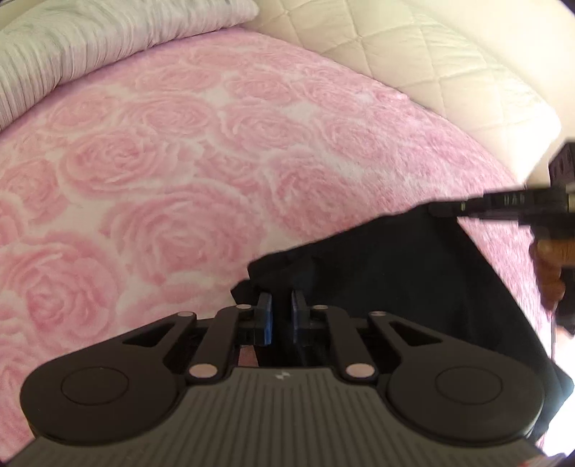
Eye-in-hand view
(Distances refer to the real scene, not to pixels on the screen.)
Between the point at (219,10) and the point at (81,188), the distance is 55.9cm.
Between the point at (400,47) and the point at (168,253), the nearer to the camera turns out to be the point at (168,253).
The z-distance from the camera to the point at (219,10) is 46.7cm.
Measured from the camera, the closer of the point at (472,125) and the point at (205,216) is the point at (205,216).
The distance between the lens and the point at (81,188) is 20.5cm.
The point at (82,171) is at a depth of 21.5cm.
